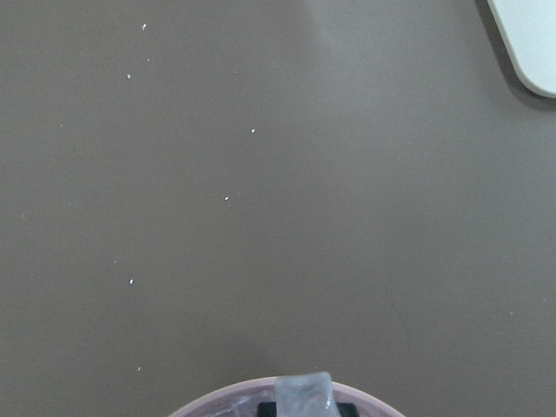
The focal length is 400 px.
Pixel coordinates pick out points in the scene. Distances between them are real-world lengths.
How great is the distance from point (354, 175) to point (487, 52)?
0.200m

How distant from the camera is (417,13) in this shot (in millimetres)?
406

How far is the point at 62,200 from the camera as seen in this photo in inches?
12.19

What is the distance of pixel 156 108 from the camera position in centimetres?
34.3

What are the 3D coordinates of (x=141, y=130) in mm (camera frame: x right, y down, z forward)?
(-114, -66, 335)

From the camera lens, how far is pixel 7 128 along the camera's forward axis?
324 millimetres

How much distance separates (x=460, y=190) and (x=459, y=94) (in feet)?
0.324

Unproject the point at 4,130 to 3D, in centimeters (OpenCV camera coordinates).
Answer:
(-22.0, -6.4, 32.3)

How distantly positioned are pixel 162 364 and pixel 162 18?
0.301 m

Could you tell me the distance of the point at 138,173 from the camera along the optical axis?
323 millimetres

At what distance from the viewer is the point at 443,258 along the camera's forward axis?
32.6 centimetres

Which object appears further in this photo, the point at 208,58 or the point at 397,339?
the point at 208,58

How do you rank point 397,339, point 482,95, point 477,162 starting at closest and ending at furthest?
point 397,339 < point 477,162 < point 482,95

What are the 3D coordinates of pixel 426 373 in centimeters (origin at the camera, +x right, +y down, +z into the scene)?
(10.8, 11.9, 29.6)

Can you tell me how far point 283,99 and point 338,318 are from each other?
0.630ft

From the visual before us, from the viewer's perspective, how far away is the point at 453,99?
14.84 inches

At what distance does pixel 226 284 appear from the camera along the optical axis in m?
0.302

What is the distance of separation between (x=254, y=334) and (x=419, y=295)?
0.131m

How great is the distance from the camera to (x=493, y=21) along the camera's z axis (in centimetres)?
41.4

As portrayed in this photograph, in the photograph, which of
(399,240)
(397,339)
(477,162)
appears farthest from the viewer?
(477,162)

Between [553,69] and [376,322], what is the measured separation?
316 millimetres

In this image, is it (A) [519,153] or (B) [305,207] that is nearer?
(B) [305,207]

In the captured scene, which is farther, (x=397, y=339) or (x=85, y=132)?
(x=85, y=132)
